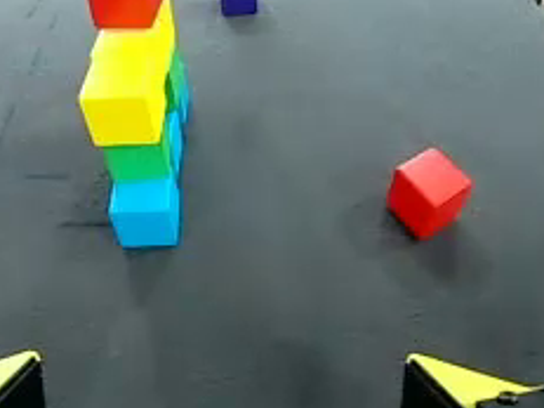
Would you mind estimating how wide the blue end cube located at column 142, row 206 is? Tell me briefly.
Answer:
3.5 cm or so.
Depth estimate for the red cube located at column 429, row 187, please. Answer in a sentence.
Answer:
Its depth is about 23.2 cm.
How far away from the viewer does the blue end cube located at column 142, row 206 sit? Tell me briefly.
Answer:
Depth: 23.7 cm.
